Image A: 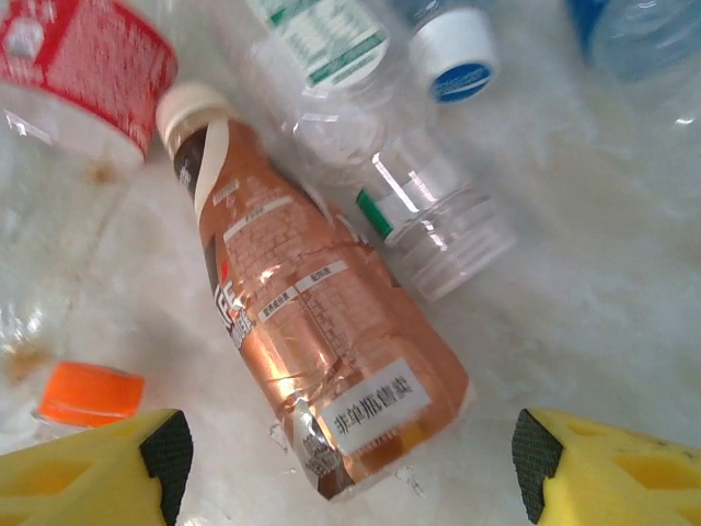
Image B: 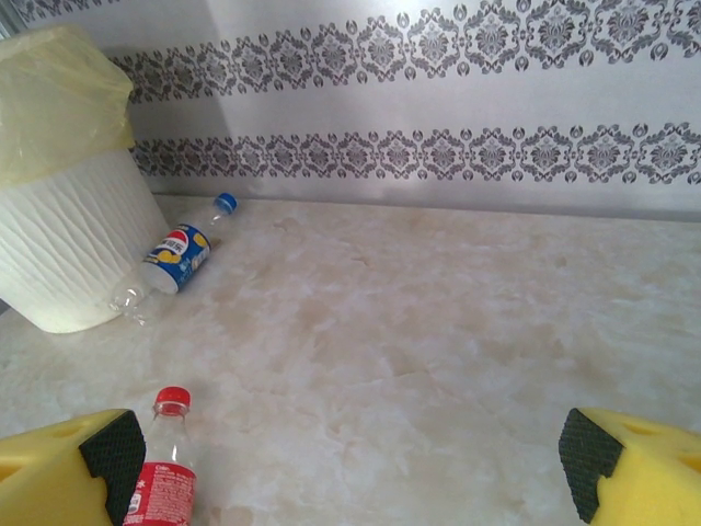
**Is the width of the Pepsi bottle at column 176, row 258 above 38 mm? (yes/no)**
Yes.

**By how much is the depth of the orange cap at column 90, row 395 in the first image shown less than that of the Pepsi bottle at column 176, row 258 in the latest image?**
409 mm.

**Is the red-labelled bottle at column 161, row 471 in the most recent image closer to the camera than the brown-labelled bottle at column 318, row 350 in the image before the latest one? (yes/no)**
No.

